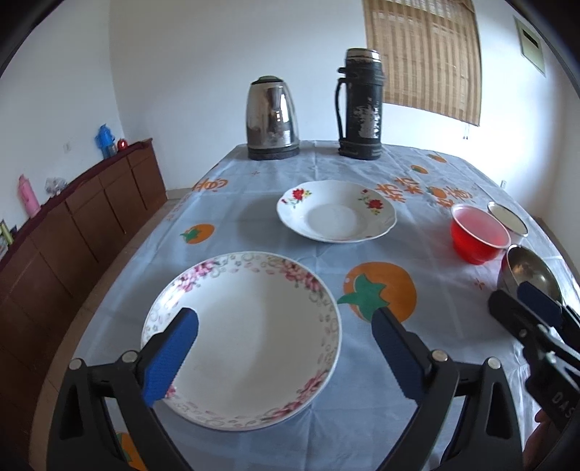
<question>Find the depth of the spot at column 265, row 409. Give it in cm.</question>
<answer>about 13.4 centimeters</answer>
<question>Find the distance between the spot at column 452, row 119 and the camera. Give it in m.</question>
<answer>about 1.318 meters</answer>
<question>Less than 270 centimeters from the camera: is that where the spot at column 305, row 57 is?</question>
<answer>yes</answer>
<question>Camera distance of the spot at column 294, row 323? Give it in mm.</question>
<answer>about 201 millimeters</answer>
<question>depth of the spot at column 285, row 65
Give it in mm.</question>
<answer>about 1339 millimeters</answer>
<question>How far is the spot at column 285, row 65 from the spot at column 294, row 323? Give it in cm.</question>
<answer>about 191.2 centimeters</answer>
